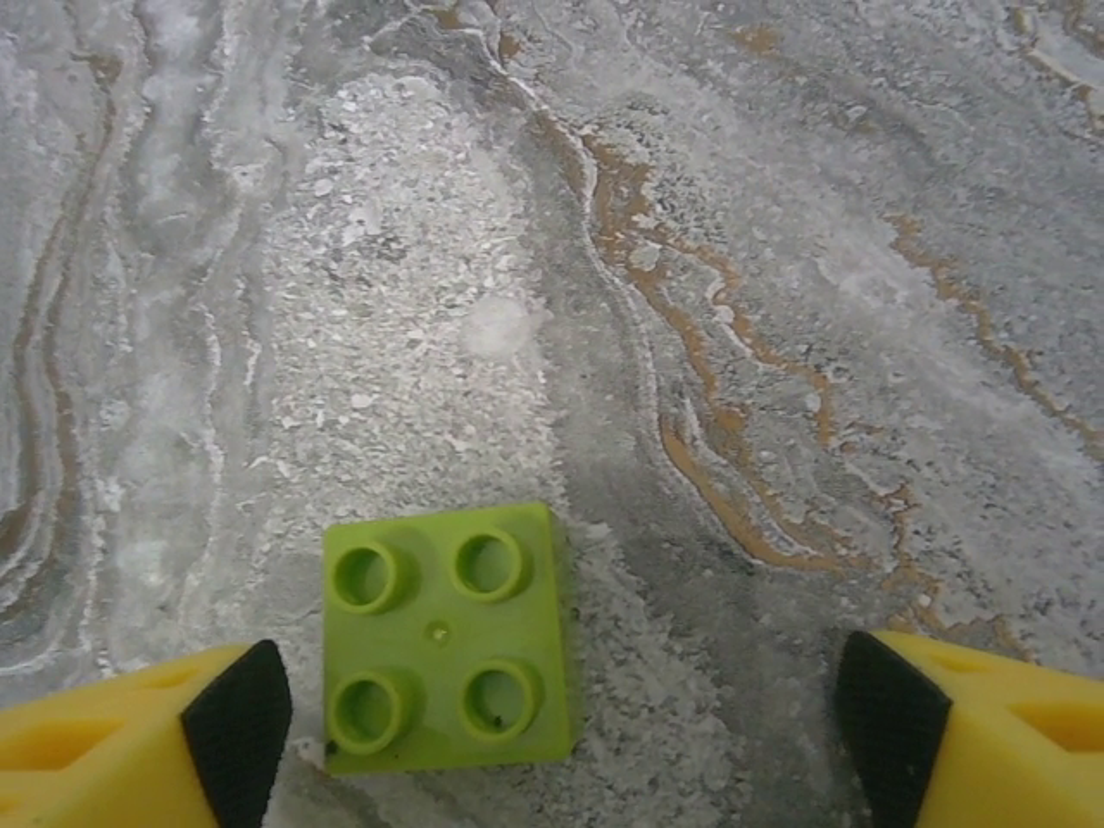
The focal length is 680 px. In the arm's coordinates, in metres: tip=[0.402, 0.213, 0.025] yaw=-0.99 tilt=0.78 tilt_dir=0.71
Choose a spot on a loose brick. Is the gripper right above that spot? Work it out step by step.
Loose brick: at (445, 633)
Going straight down, the gripper lands at: (561, 669)
Offset right in the picture ≈ -0.013 m
Offset up in the picture ≈ 0.005 m
Picture right, in the arm's axes = (cos(yaw), sin(yaw)) = (cos(-0.99), sin(-0.99)) = (0.549, -0.836)
Picture up, in the arm's axes = (-sin(yaw), cos(yaw)) = (0.836, 0.549)
Move = offset right × picture right + offset up × picture up = -0.013 × (0.549, -0.836) + 0.005 × (0.836, 0.549) = (-0.003, 0.014) m
Goal = tip + move = (0.402, 0.213) + (-0.003, 0.014) = (0.399, 0.227) m
Distance to move = √((-0.003)² + 0.014²) = 0.014 m
Lined up (within 0.02 m)? 0.014 < 0.02, so yes
